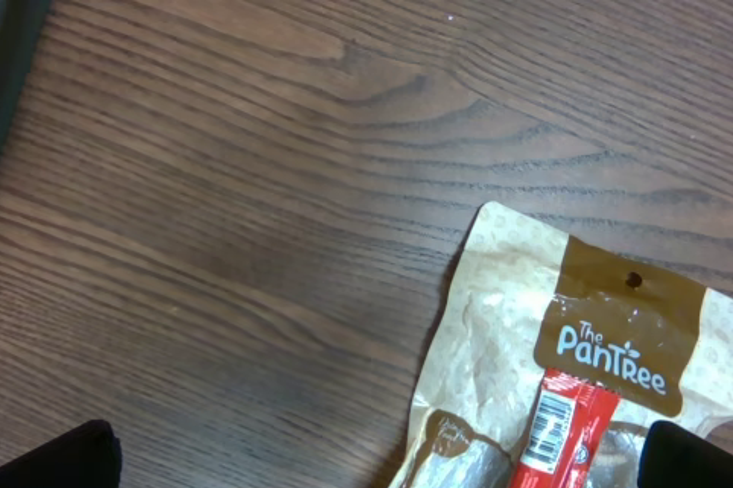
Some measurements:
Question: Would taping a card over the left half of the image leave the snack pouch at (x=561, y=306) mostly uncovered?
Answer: Yes

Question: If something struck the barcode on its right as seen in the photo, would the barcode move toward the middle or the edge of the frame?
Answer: The middle

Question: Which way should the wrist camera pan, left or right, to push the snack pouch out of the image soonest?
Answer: Left

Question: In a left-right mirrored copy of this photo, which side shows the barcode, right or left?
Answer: Left

